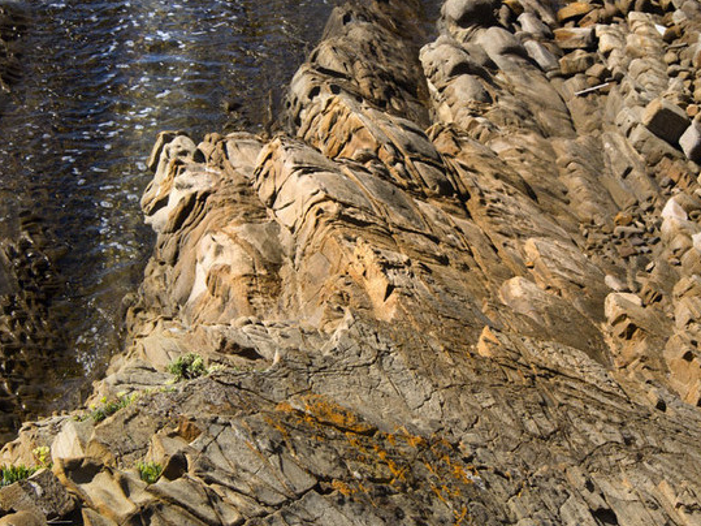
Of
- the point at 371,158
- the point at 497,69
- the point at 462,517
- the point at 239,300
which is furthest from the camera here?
the point at 497,69

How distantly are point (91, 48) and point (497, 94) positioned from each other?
18.2 metres

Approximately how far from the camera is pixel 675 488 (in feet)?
45.5

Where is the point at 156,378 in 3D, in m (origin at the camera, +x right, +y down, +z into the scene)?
(-3.58, 2.12, 14.23)

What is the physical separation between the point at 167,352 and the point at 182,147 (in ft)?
40.3

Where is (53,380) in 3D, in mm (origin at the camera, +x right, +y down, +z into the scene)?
(-8346, 3313, 21709)

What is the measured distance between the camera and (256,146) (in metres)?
24.7

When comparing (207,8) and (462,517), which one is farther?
(207,8)

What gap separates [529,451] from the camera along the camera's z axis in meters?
13.3

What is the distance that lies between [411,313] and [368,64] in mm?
17415

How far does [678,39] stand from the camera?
31.9m

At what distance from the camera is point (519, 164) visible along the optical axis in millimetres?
25934

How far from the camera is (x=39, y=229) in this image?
84.8 ft

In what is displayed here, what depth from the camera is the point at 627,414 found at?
1556 cm

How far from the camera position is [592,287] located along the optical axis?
2063 centimetres

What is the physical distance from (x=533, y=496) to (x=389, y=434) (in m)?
2.51

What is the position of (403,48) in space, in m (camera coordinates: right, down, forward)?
(2.32, -9.29, 33.55)

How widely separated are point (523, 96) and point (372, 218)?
544 inches

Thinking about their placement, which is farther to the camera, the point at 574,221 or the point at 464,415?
the point at 574,221

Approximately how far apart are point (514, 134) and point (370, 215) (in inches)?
424

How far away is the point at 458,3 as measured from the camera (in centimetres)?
3434

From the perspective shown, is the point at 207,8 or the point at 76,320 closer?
the point at 76,320

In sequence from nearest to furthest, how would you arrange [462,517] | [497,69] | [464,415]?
[462,517]
[464,415]
[497,69]
